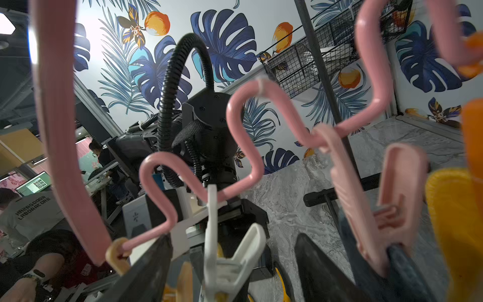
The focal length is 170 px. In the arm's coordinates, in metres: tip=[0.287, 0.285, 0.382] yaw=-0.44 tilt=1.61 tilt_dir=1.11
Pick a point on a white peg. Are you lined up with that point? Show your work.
White peg: pixel (227, 261)
Spot straight below the gripper: (239, 250)
Gap right in the image ≈ -0.008 m
Gap up in the image ≈ -0.004 m
Image right, in the arm's axes = (cos(yaw), sin(yaw)) = (cos(-0.44), sin(-0.44)) = (0.905, -0.426)
Image up, in the arm's axes = (-sin(yaw), cos(yaw)) = (0.426, 0.905)
Move = gap right × image right + gap up × image up = -0.008 × (0.905, -0.426) + (-0.004) × (0.426, 0.905) = (-0.009, 0.000) m
Goal = tip + move = (0.287, 0.285) + (-0.009, 0.000) = (0.278, 0.285) m
Distance to move = √((-0.009)² + 0.000²) = 0.009 m
Lined up (within 0.02 m)? 0.009 < 0.02, so yes
